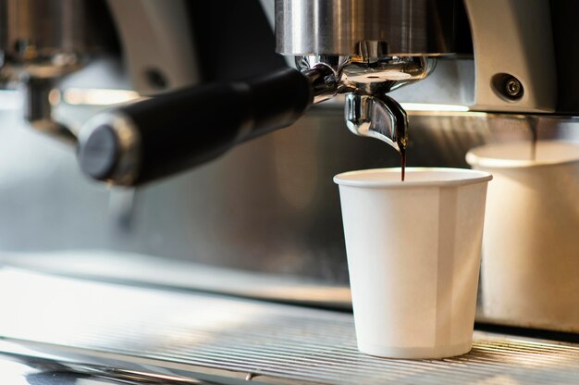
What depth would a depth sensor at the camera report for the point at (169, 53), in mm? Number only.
918
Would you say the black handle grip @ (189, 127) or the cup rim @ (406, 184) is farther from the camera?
cup rim
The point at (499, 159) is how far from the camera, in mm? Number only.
815
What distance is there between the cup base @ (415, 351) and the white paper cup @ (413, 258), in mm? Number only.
50
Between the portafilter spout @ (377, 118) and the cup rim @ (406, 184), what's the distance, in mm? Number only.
38
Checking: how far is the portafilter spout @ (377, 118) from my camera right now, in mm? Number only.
755
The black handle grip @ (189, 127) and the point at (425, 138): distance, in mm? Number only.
259
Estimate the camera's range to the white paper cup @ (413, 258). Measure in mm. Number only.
754
